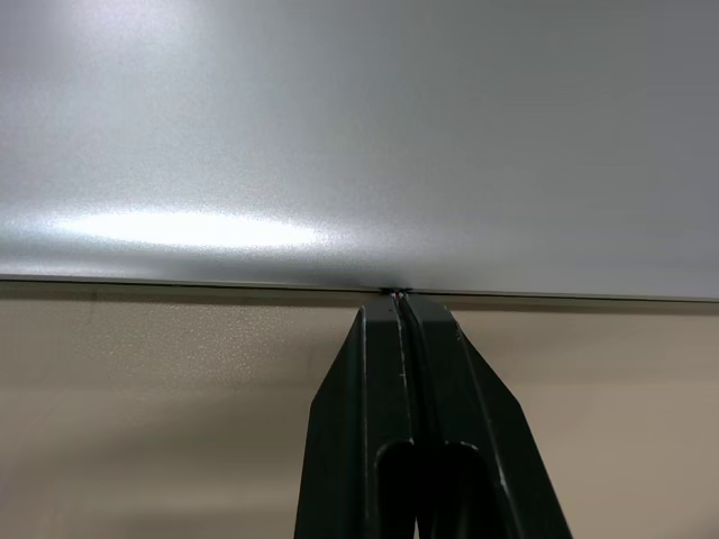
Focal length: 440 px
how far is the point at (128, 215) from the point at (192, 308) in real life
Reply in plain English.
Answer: Straight line: 0.023 m.
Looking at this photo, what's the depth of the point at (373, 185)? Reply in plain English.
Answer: The depth is 0.098 m.
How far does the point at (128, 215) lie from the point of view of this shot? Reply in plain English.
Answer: 0.091 m, roughly.
